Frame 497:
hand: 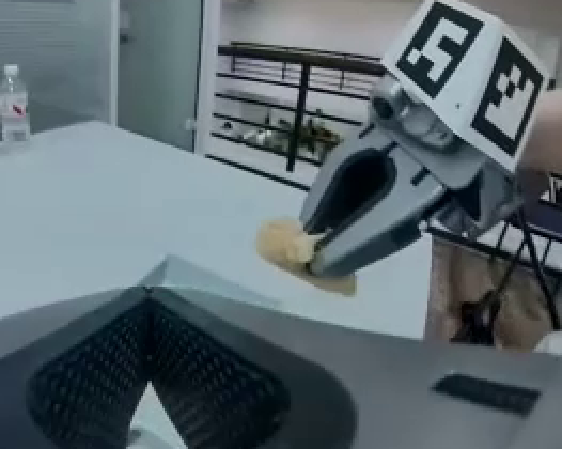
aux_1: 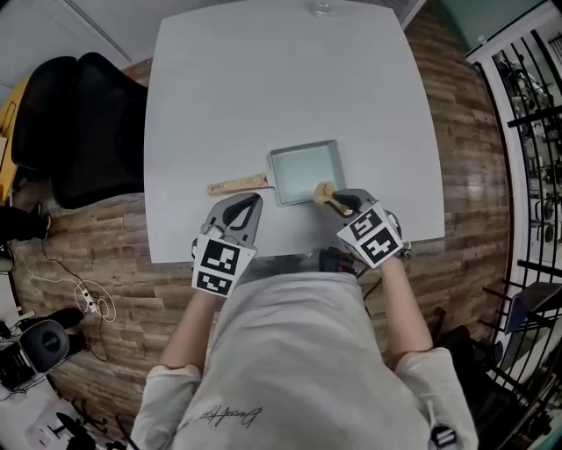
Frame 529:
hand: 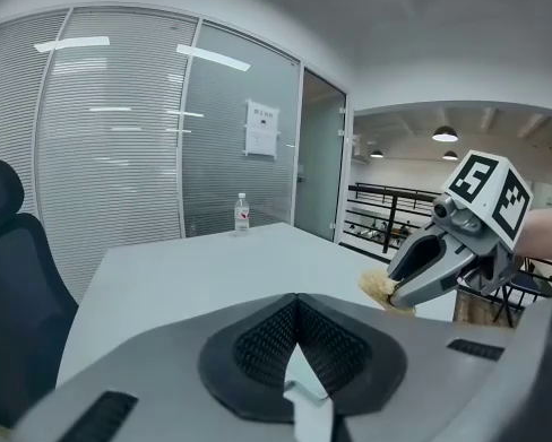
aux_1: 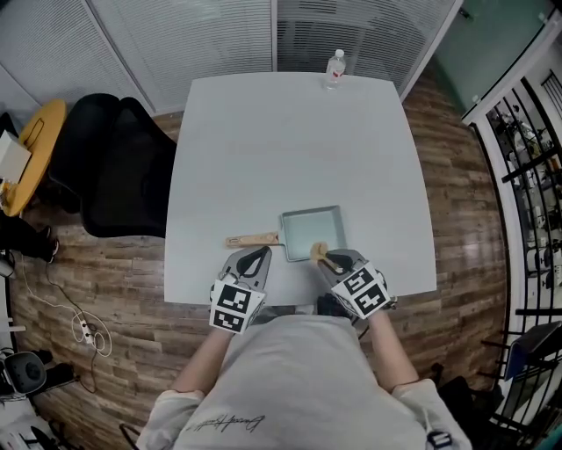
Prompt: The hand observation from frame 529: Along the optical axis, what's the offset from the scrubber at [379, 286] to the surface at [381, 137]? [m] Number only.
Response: 2.43

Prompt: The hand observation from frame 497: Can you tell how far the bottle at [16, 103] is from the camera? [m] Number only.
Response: 0.49

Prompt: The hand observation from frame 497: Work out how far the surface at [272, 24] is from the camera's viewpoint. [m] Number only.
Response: 2.91

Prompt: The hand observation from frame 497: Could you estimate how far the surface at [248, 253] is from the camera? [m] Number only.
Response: 0.46

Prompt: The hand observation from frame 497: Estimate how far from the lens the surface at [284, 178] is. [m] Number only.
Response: 2.19

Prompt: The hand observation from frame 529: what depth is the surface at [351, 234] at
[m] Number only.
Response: 2.43

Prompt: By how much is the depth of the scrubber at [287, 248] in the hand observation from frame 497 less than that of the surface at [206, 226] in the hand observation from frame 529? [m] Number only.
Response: 1.01

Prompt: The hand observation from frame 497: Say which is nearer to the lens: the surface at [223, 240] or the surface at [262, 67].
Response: surface at [223, 240]

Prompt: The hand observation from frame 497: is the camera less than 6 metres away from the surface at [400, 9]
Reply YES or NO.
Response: YES.

